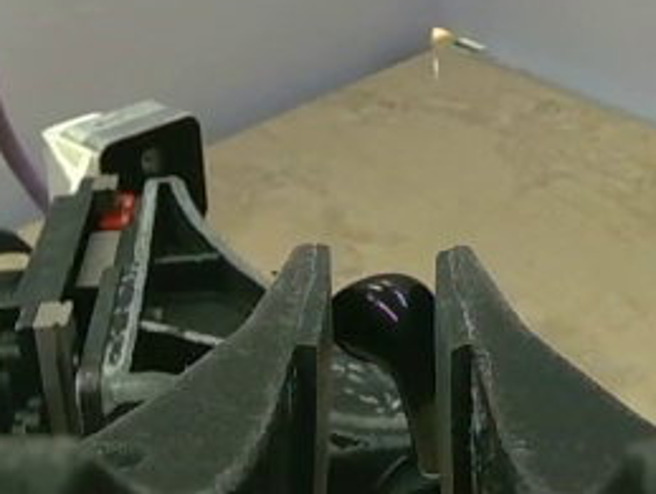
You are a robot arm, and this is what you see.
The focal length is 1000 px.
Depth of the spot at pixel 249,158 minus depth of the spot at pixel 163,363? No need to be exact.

About 53 centimeters further away.

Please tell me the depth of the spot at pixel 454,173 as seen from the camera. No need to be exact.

The spot at pixel 454,173 sits about 71 centimeters away.

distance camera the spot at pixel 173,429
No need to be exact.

Somewhere near 8 centimeters.

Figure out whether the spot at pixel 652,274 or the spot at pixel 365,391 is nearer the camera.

Should be the spot at pixel 365,391.

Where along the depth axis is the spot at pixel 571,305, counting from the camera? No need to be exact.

Maybe 58 centimeters.

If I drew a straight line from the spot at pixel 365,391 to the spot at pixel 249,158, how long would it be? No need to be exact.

Around 55 centimeters.

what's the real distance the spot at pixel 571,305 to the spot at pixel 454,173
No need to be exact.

I'd say 17 centimeters.

